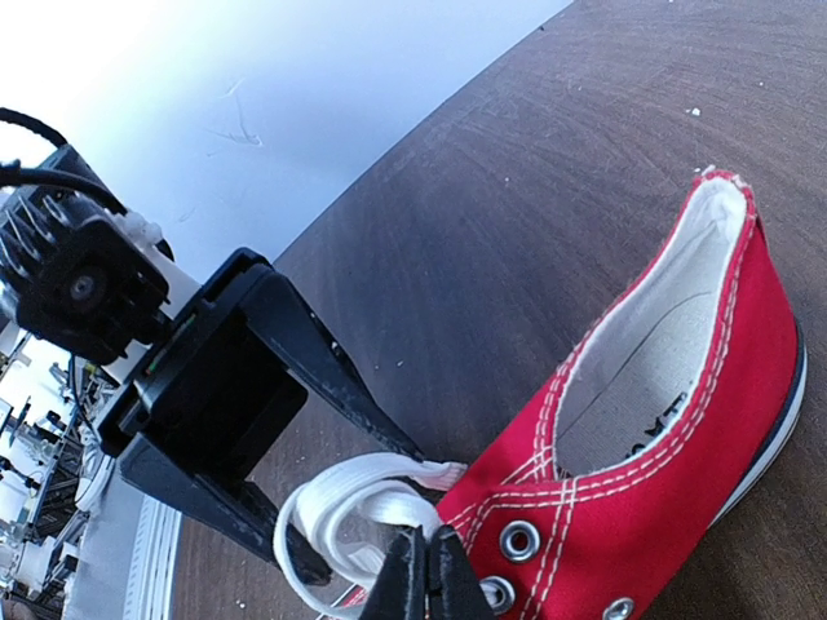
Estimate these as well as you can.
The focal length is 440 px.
To center the shoe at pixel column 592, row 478 on the tool axis, the gripper moves 1.4 in to the right and 0.8 in up.
Measured from the camera, the shoe is 3.3 in away.
